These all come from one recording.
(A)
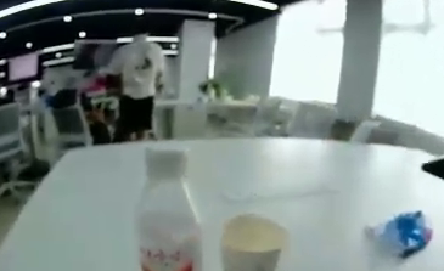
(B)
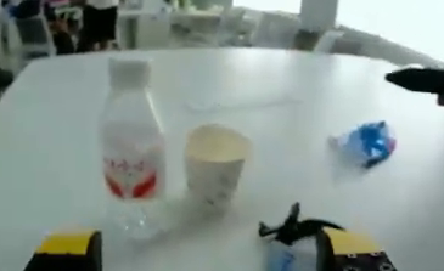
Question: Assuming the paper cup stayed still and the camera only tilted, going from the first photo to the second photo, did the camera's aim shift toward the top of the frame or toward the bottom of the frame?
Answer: Toward the bottom of the frame

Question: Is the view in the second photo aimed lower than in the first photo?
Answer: Yes

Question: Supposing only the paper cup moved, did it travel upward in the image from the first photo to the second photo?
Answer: Yes

